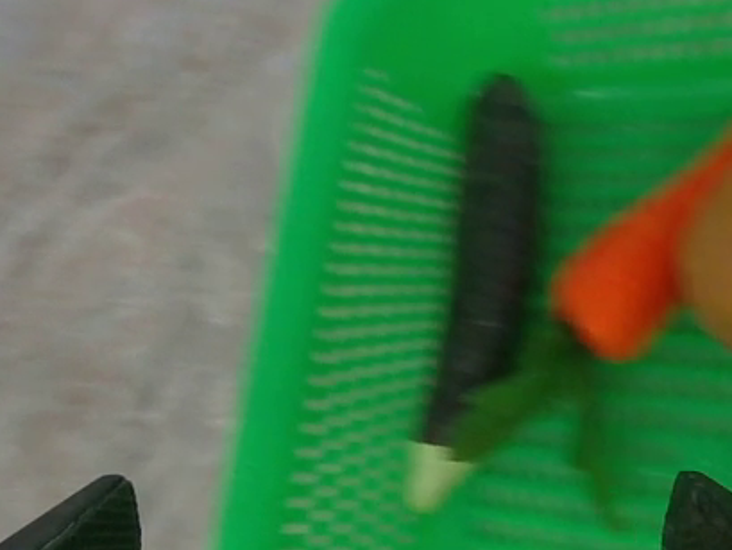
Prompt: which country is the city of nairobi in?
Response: kenya

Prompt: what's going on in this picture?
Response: a blurry view from above of a green slatted basket holding a long dark vegetable-like item, an orange carrot with green leaves and part of a tan object, beside a mottled greyish surface.

Prompt: Give the depth of the carrot at [668, 248] relative to the camera. Tell me briefly.
Response: Around 230 mm.

Prompt: Tell me the distance from the viewpoint to pixel [249, 257]. Tell me briefly.
Response: Approximately 346 mm.

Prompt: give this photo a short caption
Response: toy-like vegetables in a basket

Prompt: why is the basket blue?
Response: it's not blue, it's green

